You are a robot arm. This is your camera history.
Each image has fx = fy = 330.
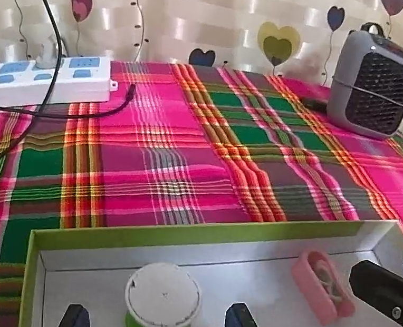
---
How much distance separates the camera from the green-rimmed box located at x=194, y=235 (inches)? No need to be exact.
7 inches
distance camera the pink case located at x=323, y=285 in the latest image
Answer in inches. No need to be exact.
7 inches
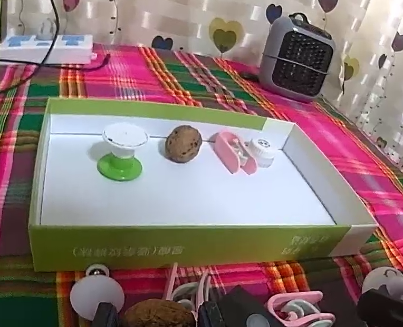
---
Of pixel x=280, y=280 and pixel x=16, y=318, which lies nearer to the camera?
pixel x=16, y=318
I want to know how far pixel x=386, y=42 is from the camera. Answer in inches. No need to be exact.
27 inches
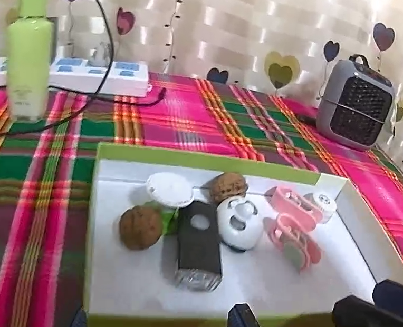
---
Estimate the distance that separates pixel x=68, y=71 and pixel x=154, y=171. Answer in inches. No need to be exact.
9 inches
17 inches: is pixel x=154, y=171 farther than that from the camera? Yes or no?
no
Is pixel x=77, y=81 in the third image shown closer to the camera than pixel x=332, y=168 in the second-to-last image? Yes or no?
no
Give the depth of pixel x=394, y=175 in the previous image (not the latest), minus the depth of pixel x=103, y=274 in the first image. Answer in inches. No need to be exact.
10 inches
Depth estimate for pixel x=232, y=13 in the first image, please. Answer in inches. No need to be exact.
18 inches
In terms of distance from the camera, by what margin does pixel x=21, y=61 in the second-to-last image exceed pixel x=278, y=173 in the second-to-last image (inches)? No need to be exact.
2 inches
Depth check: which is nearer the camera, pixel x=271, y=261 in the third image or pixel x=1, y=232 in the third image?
pixel x=1, y=232 in the third image
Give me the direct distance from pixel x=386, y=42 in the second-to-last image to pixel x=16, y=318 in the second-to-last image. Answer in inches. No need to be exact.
35 inches
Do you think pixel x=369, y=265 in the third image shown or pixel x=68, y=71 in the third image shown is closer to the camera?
pixel x=369, y=265 in the third image shown
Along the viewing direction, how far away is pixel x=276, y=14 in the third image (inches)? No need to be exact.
22 inches
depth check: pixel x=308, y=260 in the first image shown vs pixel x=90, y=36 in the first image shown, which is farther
pixel x=90, y=36 in the first image shown
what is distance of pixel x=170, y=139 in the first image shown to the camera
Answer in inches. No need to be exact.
11 inches
